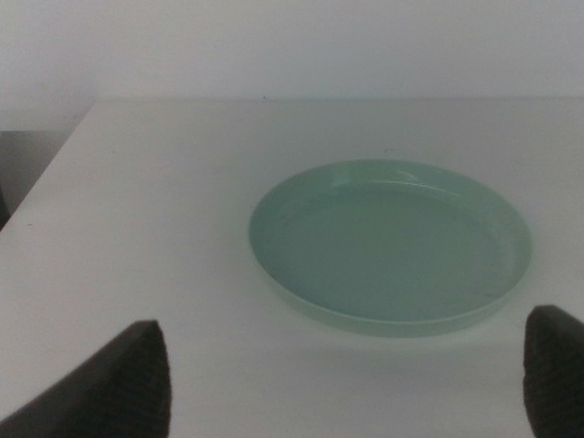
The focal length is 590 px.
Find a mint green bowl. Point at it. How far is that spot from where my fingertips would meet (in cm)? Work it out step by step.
Where the fingertips would meet: at (351, 357), depth ≈ 11.9 cm
Mint green bowl: at (391, 244), depth ≈ 40.7 cm
Ahead = object depth - fingertip depth = 40.7 - 11.9 = 28.8 cm
Right of the fingertips ≈ 3.8 cm
Down from the fingertips ≈ -0.3 cm
Total distance = sqrt(ahead^2 + right^2 + down^2) = sqrt(28.8^2 + 3.8^2 + (-0.3)^2) = 29.1 cm
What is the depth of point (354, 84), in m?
0.630
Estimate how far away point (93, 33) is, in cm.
59.0
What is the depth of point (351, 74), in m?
0.624
